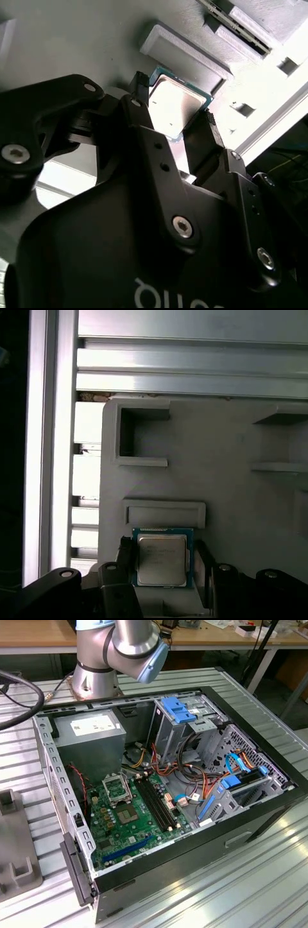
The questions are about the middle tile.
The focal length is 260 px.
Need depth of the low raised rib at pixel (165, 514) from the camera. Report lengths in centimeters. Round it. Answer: 18
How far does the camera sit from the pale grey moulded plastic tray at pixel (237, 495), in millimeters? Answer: 183
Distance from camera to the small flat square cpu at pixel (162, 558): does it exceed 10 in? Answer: No
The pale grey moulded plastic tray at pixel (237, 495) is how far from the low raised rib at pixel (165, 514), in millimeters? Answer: 54
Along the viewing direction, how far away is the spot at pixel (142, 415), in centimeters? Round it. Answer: 17
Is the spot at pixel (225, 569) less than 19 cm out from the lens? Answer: Yes
